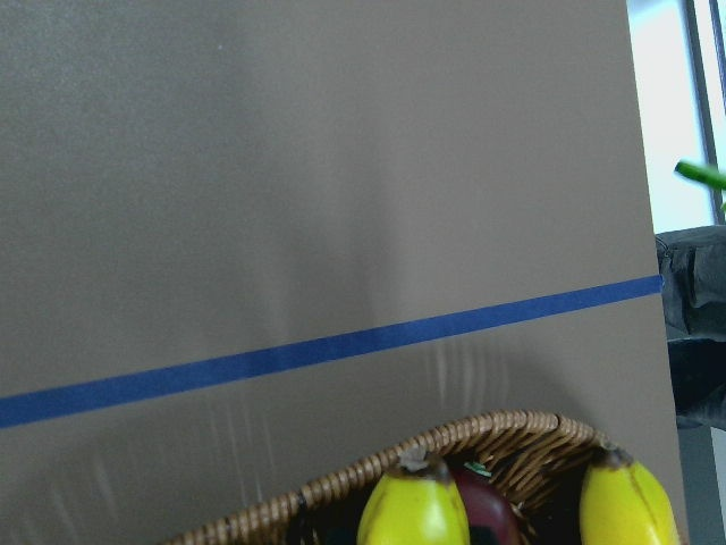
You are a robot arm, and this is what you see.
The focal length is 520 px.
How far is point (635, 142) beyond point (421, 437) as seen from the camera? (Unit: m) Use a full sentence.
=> The depth gap between point (421, 437) and the farther point (635, 142) is 0.108 m.
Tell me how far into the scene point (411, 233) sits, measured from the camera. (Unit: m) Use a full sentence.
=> Looking through the camera, point (411, 233) is about 0.234 m away.
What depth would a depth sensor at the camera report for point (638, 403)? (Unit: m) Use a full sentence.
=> Measured from the camera, point (638, 403) is 0.286 m away.
